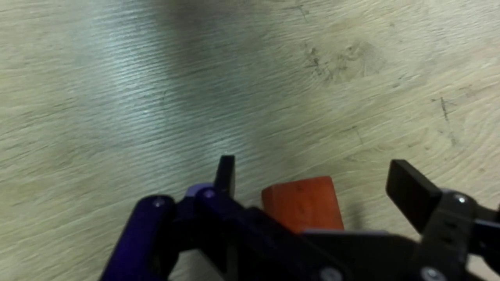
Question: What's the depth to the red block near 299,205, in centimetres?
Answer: Around 18.3 cm

